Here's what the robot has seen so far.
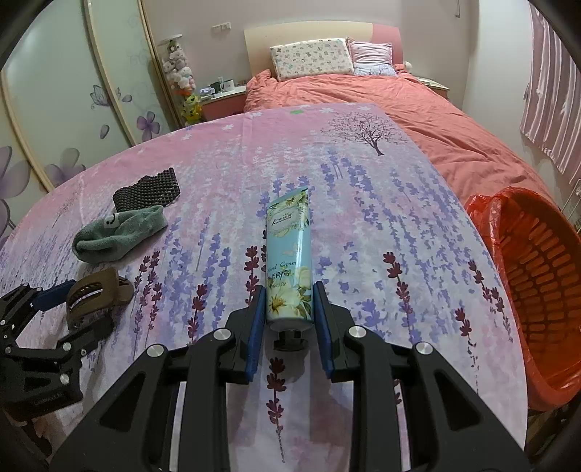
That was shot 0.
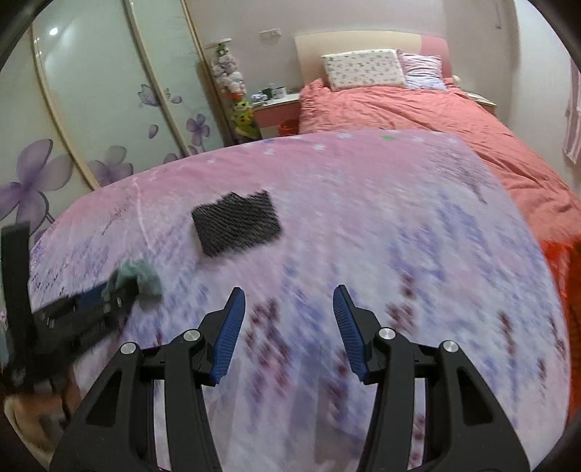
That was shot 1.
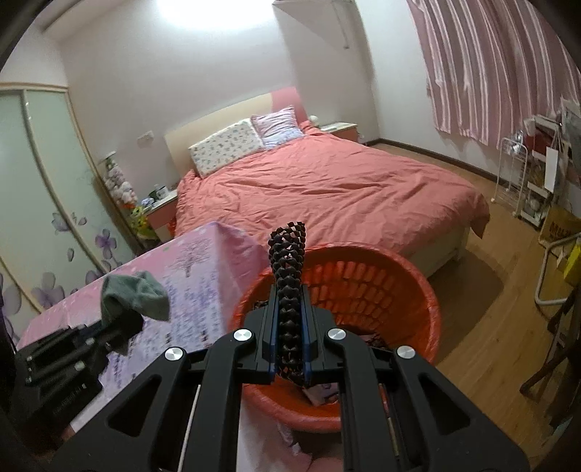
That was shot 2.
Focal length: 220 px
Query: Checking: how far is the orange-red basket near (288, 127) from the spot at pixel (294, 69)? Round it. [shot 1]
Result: Close to 63 centimeters.
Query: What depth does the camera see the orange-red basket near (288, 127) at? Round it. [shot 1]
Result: Estimated at 170 centimeters.
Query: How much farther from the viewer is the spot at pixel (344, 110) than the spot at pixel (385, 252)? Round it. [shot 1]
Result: 96 centimeters behind.
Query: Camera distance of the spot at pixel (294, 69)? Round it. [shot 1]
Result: 163 centimeters.
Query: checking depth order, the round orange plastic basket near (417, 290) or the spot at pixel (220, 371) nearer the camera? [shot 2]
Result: It looks like the spot at pixel (220, 371) is nearer.
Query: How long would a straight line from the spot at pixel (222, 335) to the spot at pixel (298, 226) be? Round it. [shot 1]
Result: roughly 14 centimeters
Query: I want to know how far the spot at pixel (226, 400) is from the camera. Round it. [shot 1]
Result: It's roughly 11 centimeters from the lens.
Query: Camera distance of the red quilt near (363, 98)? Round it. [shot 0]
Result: Estimated at 111 centimeters.
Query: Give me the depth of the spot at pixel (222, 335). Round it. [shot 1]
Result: It's roughly 8 centimeters from the lens.
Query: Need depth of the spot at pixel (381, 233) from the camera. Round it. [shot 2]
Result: About 69 centimeters.
